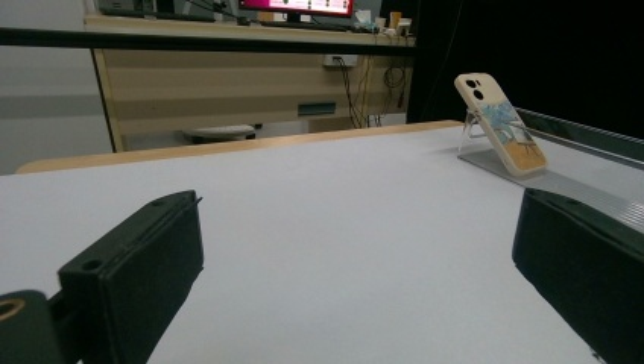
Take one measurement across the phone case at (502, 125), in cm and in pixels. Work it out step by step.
Real size: about 16.5 cm
Edges: (469, 74), (531, 171)
Size in the image = sqrt((531 - 469)^2 + (171 - 74)^2) = 115 px
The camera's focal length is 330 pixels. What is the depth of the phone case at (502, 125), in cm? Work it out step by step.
Depth = focal length * real size / size in the image = 330 * 16.5 / 115 = 47.3 cm
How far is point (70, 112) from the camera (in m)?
1.185
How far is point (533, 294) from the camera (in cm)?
24.1
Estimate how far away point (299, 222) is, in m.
0.309
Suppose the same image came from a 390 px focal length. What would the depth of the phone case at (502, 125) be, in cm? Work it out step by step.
Depth = focal length * real size / size in the image = 390 * 16.5 / 115 = 56.0 cm
